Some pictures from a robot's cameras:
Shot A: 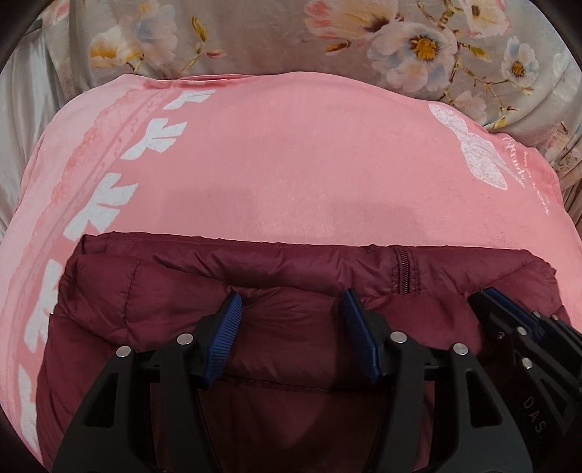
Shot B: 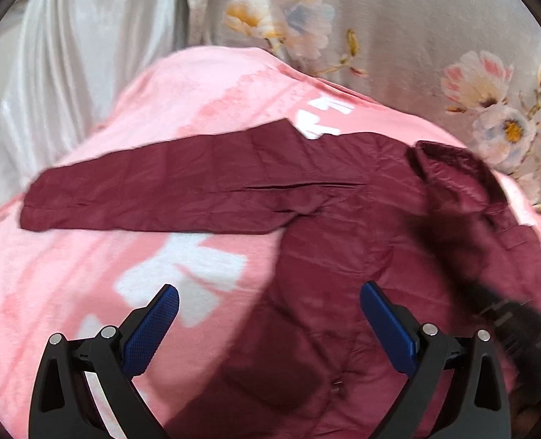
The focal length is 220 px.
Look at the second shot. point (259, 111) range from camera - 36.7 cm
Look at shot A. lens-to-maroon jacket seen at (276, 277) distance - 12.3 cm
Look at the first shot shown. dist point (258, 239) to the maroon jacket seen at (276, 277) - 7.2 cm
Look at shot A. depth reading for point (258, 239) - 18.8 cm
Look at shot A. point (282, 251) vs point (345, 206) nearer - Point (282, 251)
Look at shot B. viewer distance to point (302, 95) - 42.6 cm
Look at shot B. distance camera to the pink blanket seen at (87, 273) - 15.8 cm
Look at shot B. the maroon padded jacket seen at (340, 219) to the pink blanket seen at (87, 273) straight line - 26.3 cm
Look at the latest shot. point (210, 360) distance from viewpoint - 13.3 cm
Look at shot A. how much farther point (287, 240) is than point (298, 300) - 7.2 cm
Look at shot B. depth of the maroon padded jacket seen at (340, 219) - 22.1 cm
